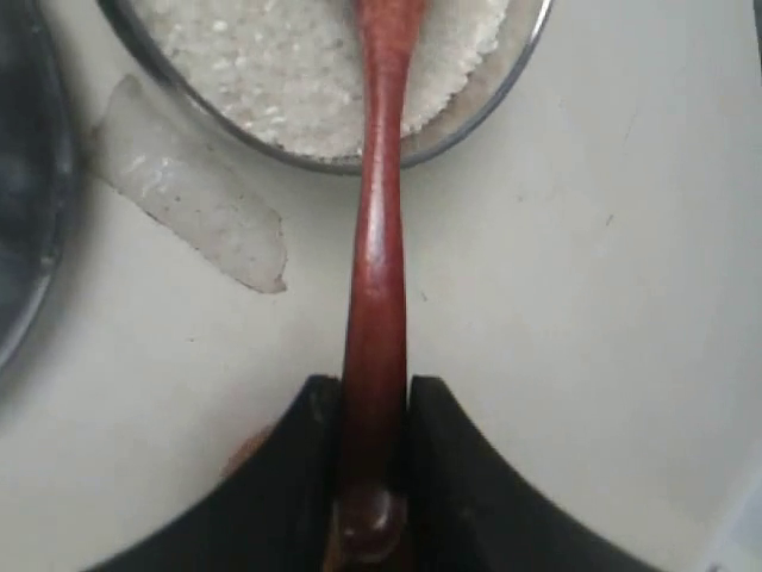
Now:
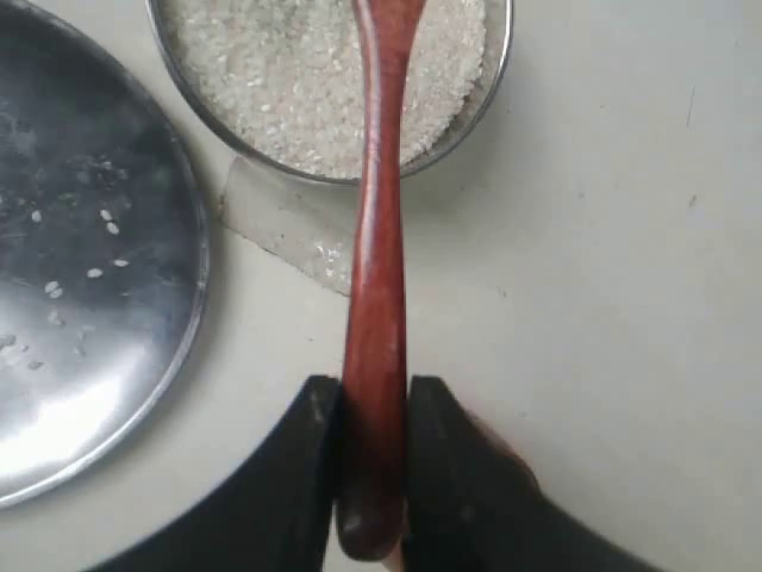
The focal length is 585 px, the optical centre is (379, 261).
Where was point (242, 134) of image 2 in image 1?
[172, 57]
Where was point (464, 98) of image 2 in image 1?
[474, 77]
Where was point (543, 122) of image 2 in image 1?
[504, 111]
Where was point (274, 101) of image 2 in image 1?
[234, 20]
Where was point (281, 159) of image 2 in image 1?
[225, 110]
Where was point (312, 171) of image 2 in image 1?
[267, 136]
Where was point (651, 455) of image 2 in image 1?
[515, 469]
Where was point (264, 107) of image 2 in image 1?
[218, 25]
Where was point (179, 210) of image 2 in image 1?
[24, 140]
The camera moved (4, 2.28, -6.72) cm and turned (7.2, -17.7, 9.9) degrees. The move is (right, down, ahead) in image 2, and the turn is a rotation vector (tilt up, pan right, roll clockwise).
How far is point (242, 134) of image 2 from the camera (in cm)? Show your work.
In image 1: (172, 57)
Lens distortion: small
With the camera's turn undone = (172, 57) rotated by (-7.2, 17.7, -9.9) degrees = (341, 166)
Shift in x = 341 − 242 = 99 px
Pixels from centre = 341 − 379 = -38 px
Depth = (focal length × move right − pixels from centre × move ahead) / shift = (585 × 4 − (-38) × (-6.72)) / 99 = (2340 − 255.36) / 99 = 2084.64 / 99 = 21.1 cm
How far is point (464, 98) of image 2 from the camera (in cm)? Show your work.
In image 1: (474, 77)
Lens distortion: small
With the camera's turn undone = (474, 77) rotated by (-7.2, 17.7, -9.9) degrees = (638, 111)
Shift in x = 638 − 464 = 174 px
Pixels from centre = 638 − 379 = 259 px
Depth = (focal length × move right − pixels from centre × move ahead) / shift = (585 × 4 − 259 × (-6.72)) / 174 = (2340 − (-1740.48)) / 174 = 4080.48 / 174 = 23.5 cm
